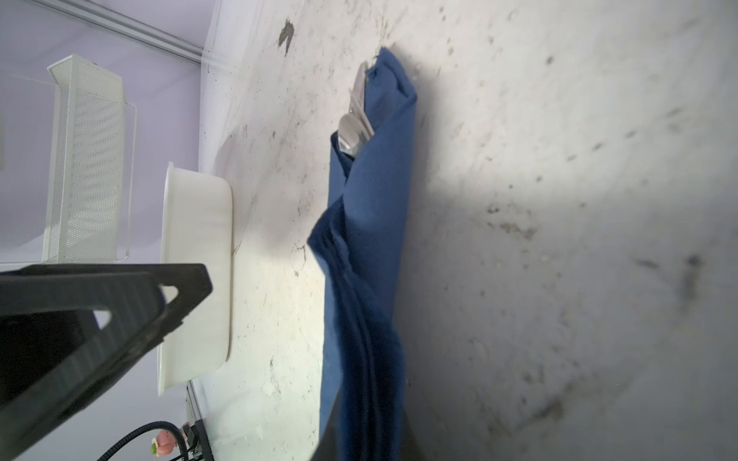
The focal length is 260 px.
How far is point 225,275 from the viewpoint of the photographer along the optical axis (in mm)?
303

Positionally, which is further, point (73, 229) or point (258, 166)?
point (73, 229)

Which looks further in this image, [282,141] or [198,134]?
[198,134]

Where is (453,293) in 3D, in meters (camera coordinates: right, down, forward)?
(0.029, 0.022, 0.085)

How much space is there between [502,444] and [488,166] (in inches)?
2.91

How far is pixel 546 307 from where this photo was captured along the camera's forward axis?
2.57 inches

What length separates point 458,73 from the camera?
85 millimetres

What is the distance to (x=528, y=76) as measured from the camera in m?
0.07

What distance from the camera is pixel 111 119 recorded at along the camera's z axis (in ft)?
1.52

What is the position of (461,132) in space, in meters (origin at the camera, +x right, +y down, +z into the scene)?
(0.031, -0.027, 0.083)

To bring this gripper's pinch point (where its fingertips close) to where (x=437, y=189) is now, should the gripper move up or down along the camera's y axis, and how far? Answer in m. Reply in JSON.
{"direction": "up", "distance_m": 0.061}

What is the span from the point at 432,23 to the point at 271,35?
20.5cm

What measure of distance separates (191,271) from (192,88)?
2.358ft

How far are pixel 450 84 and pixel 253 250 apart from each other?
0.735 ft

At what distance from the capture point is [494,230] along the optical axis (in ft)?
0.25

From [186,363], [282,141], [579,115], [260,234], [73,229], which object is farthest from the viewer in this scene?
[73,229]

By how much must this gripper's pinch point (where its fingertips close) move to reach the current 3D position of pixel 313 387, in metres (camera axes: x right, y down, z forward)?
(-0.029, 0.041, 0.059)

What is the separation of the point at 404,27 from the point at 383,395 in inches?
4.93

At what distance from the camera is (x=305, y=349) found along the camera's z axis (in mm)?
162

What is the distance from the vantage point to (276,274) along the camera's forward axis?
0.670 ft

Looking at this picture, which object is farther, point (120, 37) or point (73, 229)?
point (120, 37)

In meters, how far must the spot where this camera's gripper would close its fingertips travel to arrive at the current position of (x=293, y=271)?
0.10

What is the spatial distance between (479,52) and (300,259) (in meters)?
0.14

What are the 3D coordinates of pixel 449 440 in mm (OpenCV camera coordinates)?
(28, 67, 85)

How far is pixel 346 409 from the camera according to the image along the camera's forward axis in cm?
6.9

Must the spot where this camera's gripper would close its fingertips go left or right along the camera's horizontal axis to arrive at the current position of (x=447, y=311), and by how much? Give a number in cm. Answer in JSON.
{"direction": "right", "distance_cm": 2.9}

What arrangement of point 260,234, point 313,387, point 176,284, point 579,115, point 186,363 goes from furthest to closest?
1. point 186,363
2. point 260,234
3. point 313,387
4. point 176,284
5. point 579,115
